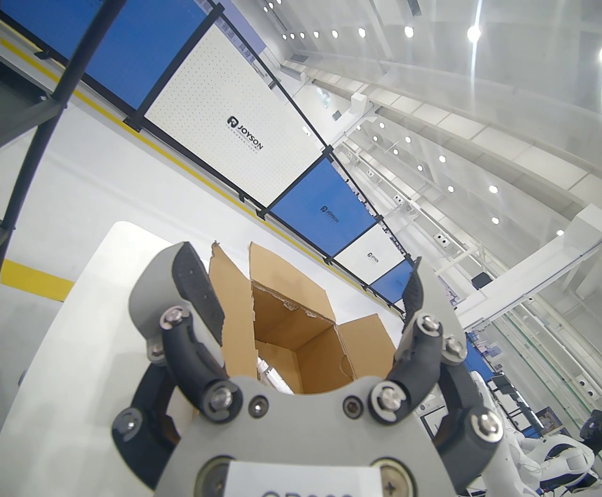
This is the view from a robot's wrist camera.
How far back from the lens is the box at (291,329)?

In this image, the depth of the box at (291,329) is roughly 605 millimetres.

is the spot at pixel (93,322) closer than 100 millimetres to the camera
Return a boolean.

false

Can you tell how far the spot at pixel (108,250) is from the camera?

The camera sees the spot at pixel (108,250) at a depth of 424 millimetres.

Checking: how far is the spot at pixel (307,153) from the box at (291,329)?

The distance separating the spot at pixel (307,153) and the box at (291,329) is roughly 2219 millimetres.

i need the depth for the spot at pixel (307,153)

The estimated depth of the spot at pixel (307,153) from the camera is 2431 millimetres.

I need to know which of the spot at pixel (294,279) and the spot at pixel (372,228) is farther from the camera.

Measured from the camera, the farther of the spot at pixel (294,279) and the spot at pixel (372,228) is the spot at pixel (372,228).

